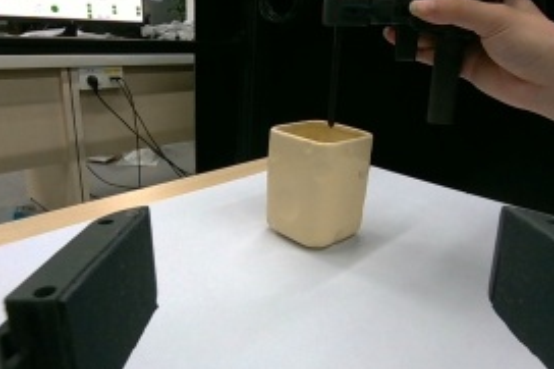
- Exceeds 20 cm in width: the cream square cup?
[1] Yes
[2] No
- 2
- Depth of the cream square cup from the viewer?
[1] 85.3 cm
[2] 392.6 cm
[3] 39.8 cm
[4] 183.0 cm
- 3
